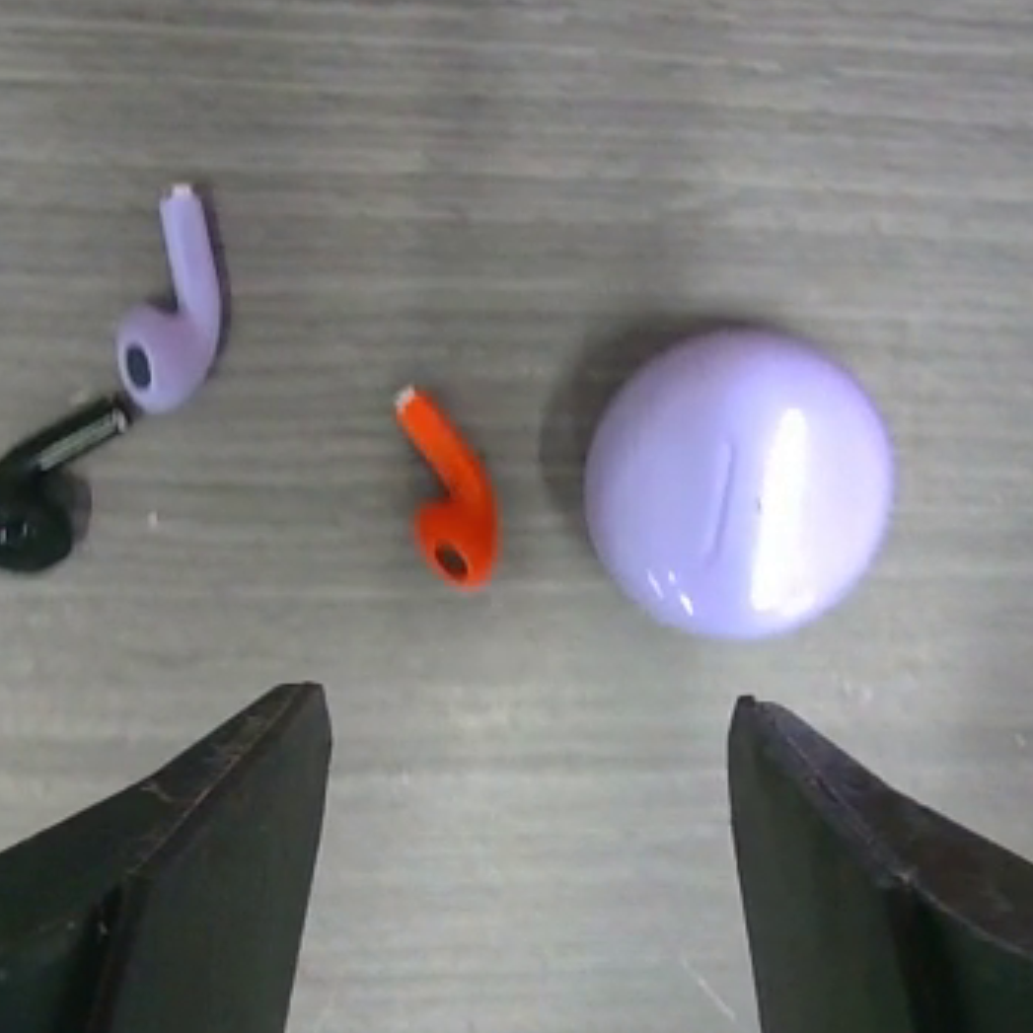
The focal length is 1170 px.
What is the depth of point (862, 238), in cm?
18.6
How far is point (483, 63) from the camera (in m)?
0.172
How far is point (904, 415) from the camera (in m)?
0.196
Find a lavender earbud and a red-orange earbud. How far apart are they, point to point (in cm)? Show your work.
Lavender earbud: at (167, 350), depth ~ 16.8 cm
Red-orange earbud: at (457, 528), depth ~ 18.4 cm
Gap across the image ~ 4.8 cm
Depth gap = 18.4 - 16.8 = 1.6 cm
Straight-line distance = sqrt(gap across the image**2 + depth gap**2) = sqrt(4.8**2 + 1.6**2) = 5.1 cm
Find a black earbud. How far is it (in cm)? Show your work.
Location: (22, 513)
Edges: (1, 566), (72, 416)
Size in pixels = sqrt((72 - 1)**2 + (566 - 416)**2) = 166 px
Physical size ~ 2.5 cm
Depth = focal length * physical size / size in pixels = 1170 * 2.5 / 166 = 17.6 cm
